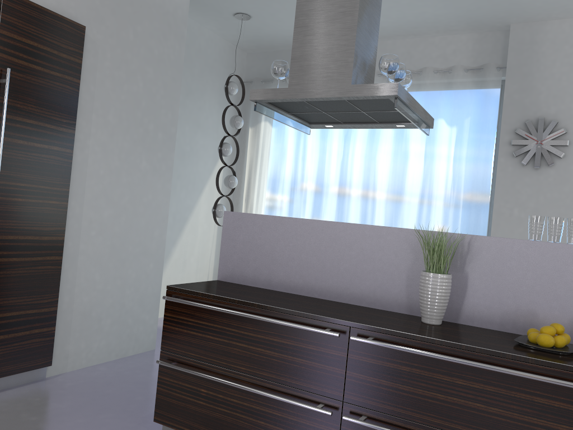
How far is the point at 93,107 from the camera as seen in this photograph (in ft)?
12.1

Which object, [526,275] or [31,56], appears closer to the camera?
[526,275]

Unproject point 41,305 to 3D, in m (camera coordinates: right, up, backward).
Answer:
(-1.66, -0.61, -3.37)

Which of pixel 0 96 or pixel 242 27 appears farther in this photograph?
pixel 242 27

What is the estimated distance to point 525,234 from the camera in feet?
16.2

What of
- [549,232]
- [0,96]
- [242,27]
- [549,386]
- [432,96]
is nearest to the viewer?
[549,386]

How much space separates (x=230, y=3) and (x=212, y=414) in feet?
13.9

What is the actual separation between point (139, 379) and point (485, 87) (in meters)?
4.37

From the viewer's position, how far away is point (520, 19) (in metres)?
4.98

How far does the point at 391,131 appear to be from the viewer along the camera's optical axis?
5.69m

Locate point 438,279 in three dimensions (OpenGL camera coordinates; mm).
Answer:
(720, -302, -2342)

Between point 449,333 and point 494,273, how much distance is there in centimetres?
44

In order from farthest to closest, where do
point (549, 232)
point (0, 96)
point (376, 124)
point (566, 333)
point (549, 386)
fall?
point (376, 124), point (0, 96), point (549, 232), point (566, 333), point (549, 386)

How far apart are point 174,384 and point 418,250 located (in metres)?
1.50

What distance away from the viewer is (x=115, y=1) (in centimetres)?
378

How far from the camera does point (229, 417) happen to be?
8.30ft

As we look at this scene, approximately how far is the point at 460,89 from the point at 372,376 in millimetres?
4077

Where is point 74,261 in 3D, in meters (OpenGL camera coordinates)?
(-1.56, -0.34, -3.65)

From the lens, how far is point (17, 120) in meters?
3.12

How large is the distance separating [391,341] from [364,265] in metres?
0.63

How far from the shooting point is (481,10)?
4858 millimetres

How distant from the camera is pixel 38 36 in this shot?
126 inches

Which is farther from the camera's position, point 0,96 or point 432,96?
point 432,96
